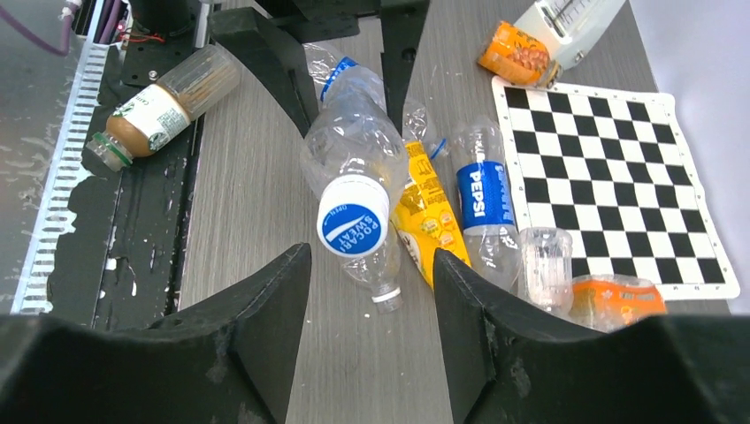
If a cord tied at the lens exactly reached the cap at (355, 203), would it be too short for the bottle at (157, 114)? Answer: yes
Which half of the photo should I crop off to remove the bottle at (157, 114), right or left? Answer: left
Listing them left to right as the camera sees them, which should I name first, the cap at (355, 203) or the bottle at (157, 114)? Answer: the bottle
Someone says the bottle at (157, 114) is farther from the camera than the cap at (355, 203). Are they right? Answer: yes
